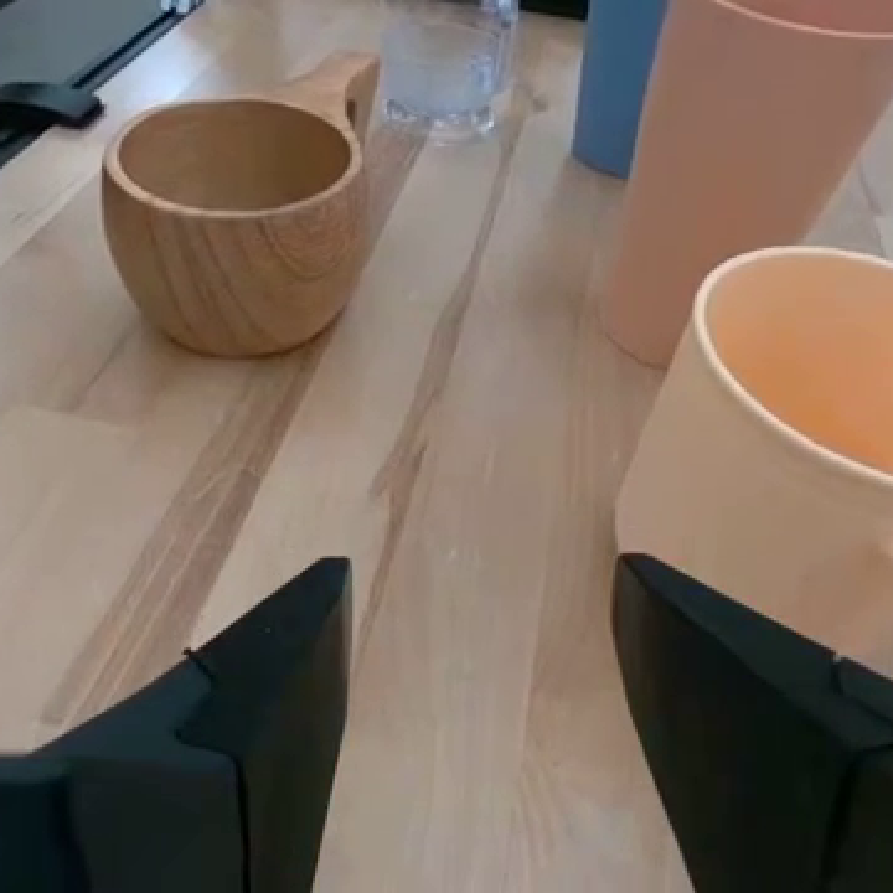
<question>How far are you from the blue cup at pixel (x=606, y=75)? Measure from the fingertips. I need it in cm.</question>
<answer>35.3</answer>
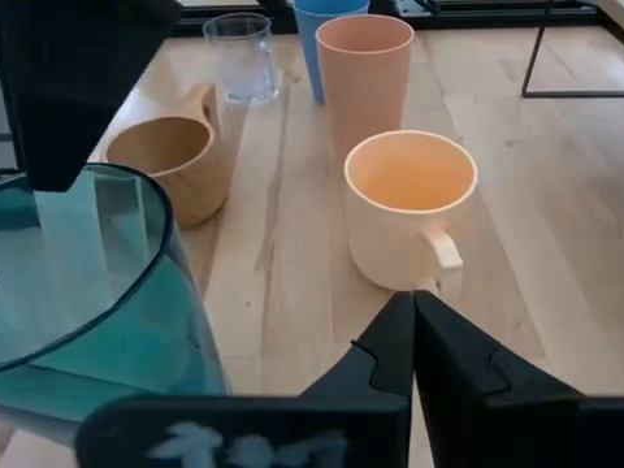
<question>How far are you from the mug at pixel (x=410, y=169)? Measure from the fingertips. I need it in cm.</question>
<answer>21.3</answer>
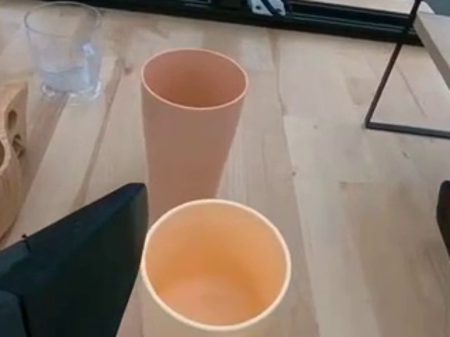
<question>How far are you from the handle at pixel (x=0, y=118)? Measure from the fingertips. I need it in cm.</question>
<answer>32.1</answer>
